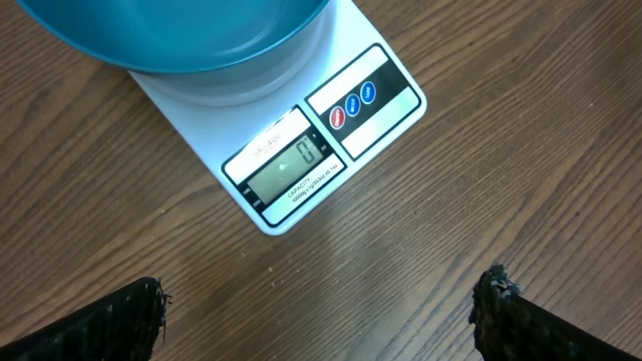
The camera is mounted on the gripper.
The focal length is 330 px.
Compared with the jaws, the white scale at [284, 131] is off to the left.
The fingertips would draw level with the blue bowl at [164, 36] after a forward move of 0.151m.
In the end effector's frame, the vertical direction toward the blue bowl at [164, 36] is up.
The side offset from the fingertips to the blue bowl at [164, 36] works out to 0.099m to the left.
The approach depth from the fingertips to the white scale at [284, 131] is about 0.143m.
